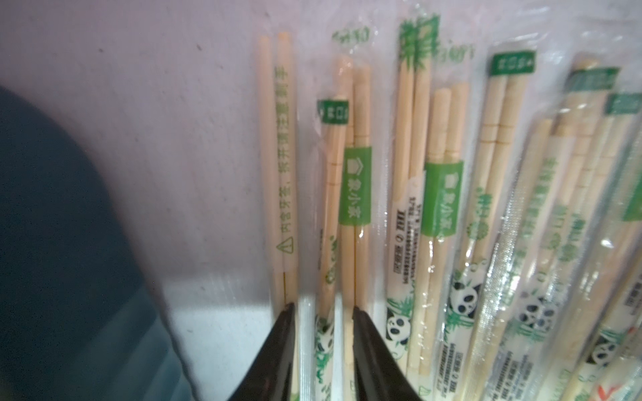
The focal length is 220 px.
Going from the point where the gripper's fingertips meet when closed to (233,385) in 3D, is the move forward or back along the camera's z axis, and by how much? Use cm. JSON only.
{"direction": "forward", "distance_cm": 2.1}

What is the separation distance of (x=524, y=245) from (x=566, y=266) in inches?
0.89

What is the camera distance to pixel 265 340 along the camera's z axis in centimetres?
7.7

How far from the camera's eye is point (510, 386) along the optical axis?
11.7 cm

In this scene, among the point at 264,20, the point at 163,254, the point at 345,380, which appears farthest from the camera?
the point at 345,380

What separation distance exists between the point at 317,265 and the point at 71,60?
0.102 m

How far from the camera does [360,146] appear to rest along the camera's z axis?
0.077 meters

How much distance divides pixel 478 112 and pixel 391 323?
8.8 centimetres

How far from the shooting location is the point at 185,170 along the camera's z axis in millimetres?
79

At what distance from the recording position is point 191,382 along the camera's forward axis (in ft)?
0.374

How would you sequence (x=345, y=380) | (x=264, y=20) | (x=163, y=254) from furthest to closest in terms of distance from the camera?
(x=345, y=380), (x=163, y=254), (x=264, y=20)

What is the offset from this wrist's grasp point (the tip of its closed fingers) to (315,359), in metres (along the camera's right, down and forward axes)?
(-0.003, 0.022, 0.012)

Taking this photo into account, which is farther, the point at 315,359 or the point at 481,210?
the point at 315,359

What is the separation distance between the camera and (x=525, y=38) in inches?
2.71

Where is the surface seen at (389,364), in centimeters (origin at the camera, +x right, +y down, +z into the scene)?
(2.0, 4.5, 6.5)

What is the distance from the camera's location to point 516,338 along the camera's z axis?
10.6cm

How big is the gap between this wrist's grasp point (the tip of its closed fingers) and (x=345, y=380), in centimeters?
4.4

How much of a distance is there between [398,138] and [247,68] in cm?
5.3

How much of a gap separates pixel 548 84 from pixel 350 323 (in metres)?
0.111

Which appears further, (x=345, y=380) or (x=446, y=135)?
(x=345, y=380)

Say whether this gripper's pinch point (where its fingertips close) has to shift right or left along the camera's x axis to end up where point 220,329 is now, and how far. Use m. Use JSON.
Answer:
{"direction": "left", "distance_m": 0.047}

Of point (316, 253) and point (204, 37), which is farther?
point (316, 253)

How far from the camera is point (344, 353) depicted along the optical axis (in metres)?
0.108

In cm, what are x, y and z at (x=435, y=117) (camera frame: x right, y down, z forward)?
(3.8, -2.5, 7.4)

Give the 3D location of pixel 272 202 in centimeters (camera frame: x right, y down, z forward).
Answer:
(-1.8, 0.2, 8.3)

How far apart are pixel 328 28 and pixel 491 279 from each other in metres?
0.110

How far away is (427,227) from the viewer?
8.7 centimetres
